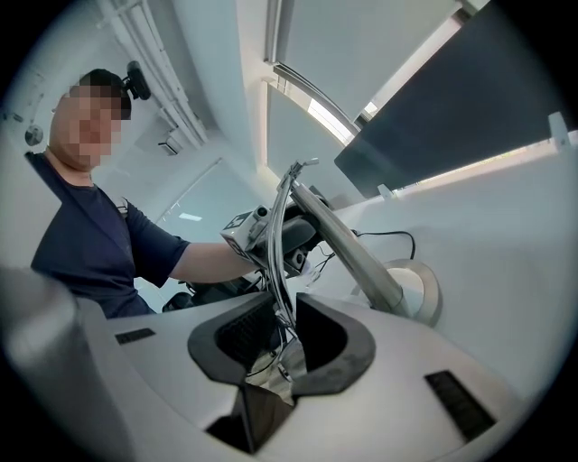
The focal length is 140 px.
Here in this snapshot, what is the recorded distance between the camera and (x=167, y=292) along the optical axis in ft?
5.420

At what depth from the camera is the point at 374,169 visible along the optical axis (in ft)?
1.412

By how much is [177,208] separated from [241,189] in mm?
1096

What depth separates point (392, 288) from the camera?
148 millimetres

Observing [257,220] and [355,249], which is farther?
[257,220]

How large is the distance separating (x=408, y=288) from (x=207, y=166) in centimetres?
243.3

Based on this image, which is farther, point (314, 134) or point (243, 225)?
point (314, 134)

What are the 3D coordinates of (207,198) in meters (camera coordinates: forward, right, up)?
(1.848, -1.221, 0.466)

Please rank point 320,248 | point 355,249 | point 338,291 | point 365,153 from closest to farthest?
point 355,249 → point 338,291 → point 365,153 → point 320,248

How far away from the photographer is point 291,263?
21.9 centimetres

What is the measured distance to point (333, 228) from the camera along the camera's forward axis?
147 millimetres

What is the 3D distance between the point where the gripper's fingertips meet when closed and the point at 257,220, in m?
0.144

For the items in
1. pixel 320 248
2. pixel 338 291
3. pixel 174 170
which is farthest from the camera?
pixel 174 170

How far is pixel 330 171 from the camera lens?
0.978 metres

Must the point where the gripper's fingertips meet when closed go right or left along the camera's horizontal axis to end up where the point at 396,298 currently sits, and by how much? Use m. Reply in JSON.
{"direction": "right", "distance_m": 0.156}

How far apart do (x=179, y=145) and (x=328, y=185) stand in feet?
7.753

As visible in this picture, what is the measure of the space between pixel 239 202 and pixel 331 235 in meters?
1.958

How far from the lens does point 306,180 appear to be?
1374mm

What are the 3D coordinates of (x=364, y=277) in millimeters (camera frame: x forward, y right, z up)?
(151, 94, -60)

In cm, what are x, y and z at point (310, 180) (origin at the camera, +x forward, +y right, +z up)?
(130.1, 21.3, 48.7)

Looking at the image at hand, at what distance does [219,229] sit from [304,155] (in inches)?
61.31

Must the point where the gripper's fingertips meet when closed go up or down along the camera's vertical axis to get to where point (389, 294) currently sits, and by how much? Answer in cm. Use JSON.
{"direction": "down", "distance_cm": 3.4}

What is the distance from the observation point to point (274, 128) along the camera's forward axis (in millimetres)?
1036

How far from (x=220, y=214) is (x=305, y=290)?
6.066ft

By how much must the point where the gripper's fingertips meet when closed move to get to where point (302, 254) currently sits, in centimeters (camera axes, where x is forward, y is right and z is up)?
(11.9, 2.9, 1.1)

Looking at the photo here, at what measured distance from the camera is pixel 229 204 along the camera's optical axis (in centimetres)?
189.4

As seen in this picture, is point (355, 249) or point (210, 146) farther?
point (210, 146)
